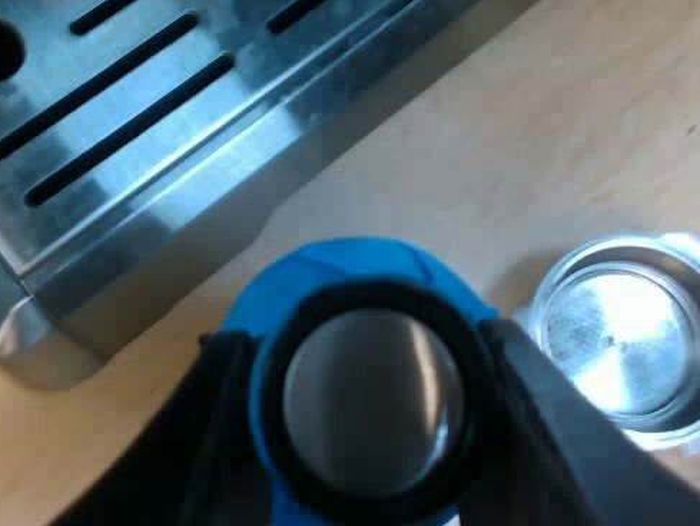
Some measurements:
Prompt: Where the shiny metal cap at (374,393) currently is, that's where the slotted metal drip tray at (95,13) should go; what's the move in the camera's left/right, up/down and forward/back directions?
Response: right 68 millimetres, down 70 millimetres, back 149 millimetres

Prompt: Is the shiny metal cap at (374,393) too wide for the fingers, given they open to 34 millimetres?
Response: no

